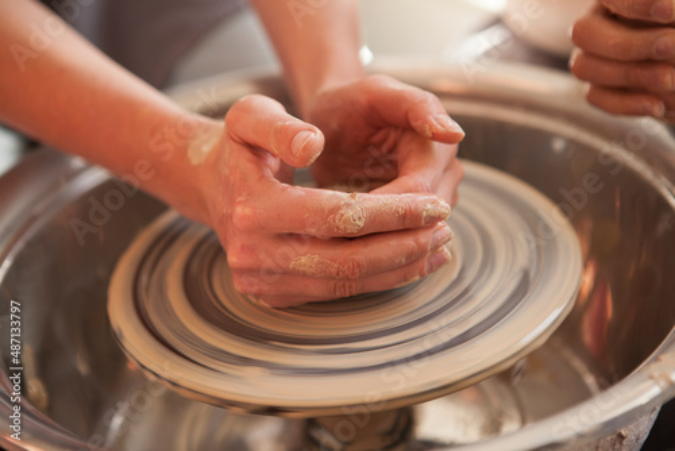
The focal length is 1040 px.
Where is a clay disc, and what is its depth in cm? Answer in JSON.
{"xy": [351, 332], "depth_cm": 64.2}
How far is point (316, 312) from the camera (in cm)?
65.7
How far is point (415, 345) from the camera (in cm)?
62.9
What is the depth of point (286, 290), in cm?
63.8
